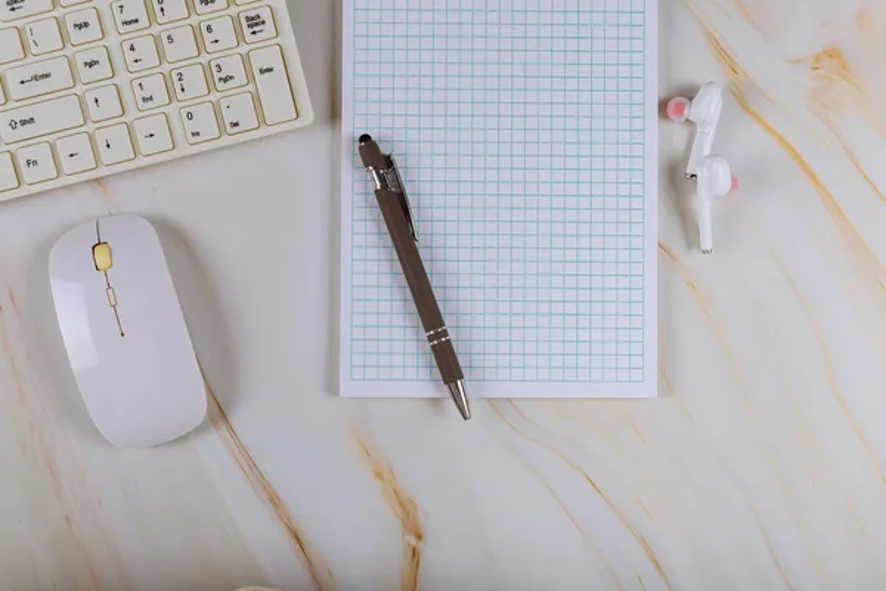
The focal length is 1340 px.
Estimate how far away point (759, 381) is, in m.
0.630
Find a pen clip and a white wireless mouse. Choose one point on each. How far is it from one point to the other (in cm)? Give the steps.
Pen clip: pixel (395, 186), depth: about 61.5 cm
White wireless mouse: pixel (126, 333), depth: about 59.2 cm
Gap in the image plane: about 13.5 cm
Depth gap = 61.5 - 59.2 = 2.3 cm
Straight-line distance = sqrt(gap in the image plane^2 + depth gap^2) = sqrt(13.5^2 + 2.3^2) = 13.7 cm
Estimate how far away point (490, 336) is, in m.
0.624
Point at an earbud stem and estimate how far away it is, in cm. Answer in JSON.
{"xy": [705, 222], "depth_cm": 61.9}
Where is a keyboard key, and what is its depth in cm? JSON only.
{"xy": [273, 84], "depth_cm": 61.0}
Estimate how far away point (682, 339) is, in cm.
63.1
